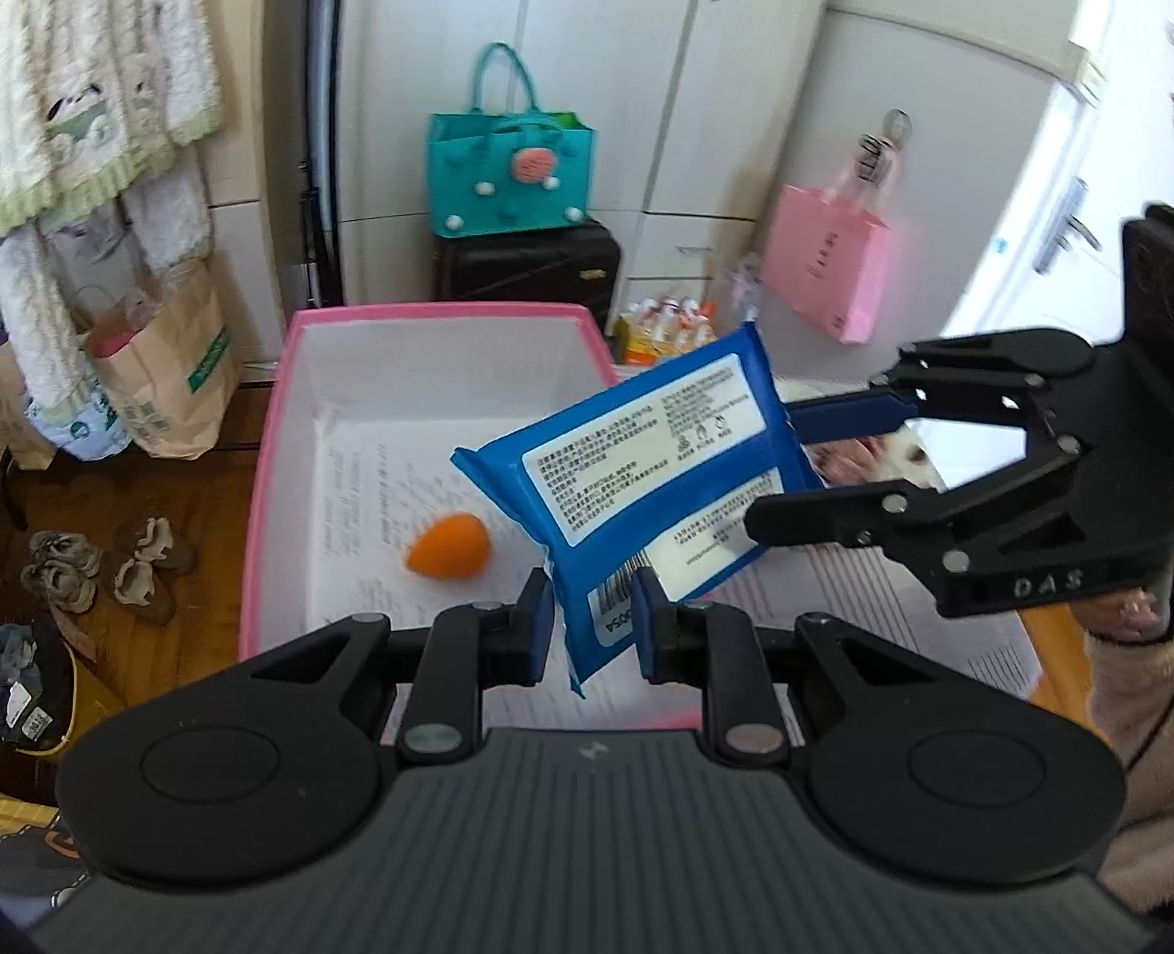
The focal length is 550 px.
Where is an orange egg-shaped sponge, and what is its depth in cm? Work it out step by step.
Pixel: (450, 552)
Edge pixels: (409, 546), (492, 546)
Span in the image = 492 - 409 = 83 px
Real span: about 5.1 cm
Depth = focal length * real span / span in the image = 550 * 5.1 / 83 = 33.8 cm
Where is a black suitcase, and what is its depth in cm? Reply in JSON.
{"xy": [529, 268], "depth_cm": 95.3}
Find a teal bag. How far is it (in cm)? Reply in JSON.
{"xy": [511, 173], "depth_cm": 84.4}
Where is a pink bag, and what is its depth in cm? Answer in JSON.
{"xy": [826, 265], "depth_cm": 101.4}
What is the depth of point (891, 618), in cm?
37.1
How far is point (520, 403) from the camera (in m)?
0.424
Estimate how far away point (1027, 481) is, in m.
0.114
